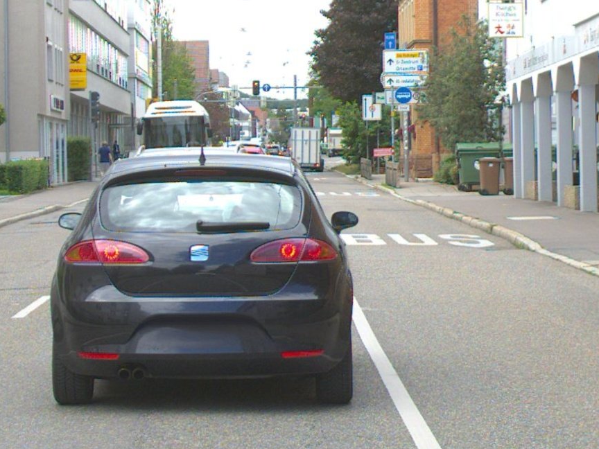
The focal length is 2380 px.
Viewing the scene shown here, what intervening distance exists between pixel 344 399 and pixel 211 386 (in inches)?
33.6

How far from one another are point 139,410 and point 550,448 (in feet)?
9.02

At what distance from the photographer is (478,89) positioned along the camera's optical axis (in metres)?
72.6

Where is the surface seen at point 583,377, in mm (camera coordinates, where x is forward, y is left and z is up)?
(15697, -1874, -1004)

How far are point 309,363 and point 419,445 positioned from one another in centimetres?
108

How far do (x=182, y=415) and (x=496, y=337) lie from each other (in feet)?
20.1

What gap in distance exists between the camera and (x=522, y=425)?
13.0m

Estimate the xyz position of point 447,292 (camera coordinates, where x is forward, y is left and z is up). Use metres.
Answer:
(24.54, -1.53, -0.70)

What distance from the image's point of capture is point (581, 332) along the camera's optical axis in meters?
19.5

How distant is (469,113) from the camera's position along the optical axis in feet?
239

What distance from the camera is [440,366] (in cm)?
1640

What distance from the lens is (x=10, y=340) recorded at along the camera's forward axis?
18.9 metres

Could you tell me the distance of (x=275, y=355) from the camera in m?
12.8

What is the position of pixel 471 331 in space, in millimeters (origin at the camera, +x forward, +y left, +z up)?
(19456, -1404, -872)

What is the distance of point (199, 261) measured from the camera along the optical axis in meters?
12.8

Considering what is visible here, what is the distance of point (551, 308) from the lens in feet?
72.8
